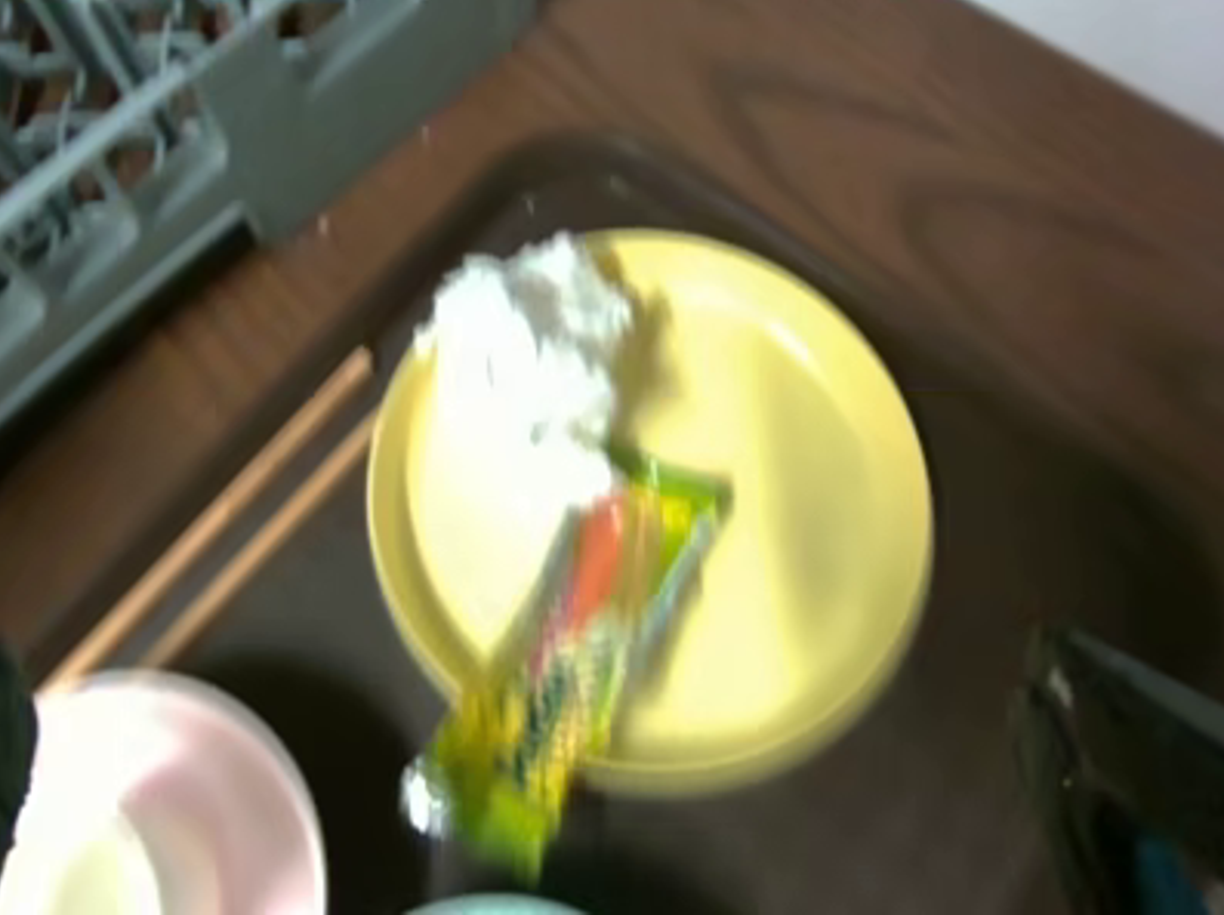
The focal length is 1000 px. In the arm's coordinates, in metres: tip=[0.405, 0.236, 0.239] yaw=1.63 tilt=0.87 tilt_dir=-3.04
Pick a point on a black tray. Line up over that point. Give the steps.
Black tray: at (886, 827)
Spot straight below the gripper: (533, 795)
Gap right in the image ≈ 0.110 m
Gap up in the image ≈ -0.008 m
Image right, in the arm's axes = (cos(yaw), sin(yaw)) = (cos(1.63), sin(1.63)) = (-0.059, 0.998)
Image up, in the arm's axes = (-sin(yaw), cos(yaw)) = (-0.998, -0.059)
Move = gap right × image right + gap up × image up = 0.110 × (-0.059, 0.998) + (-0.008) × (-0.998, -0.059) = (0.001, 0.110) m
Target = tip + move = (0.405, 0.236) + (0.001, 0.110) = (0.406, 0.346) m
Distance to move = √(0.001² + 0.110²) = 0.110 m
Lined up before moving (within 0.02 m)? 0.110 ≥ 0.02, so no
